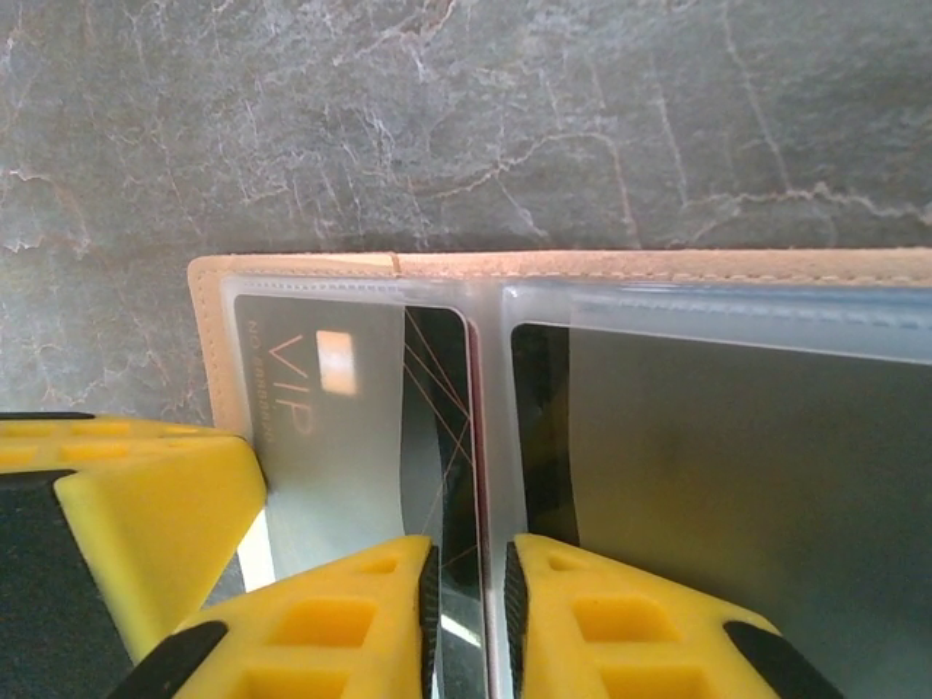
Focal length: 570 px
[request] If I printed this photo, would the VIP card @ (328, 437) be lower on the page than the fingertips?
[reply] No
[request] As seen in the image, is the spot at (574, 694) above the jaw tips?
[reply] No
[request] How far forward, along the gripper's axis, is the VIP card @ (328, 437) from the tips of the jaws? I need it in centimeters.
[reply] Approx. 2.3 cm
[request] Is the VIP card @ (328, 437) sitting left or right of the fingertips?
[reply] Left
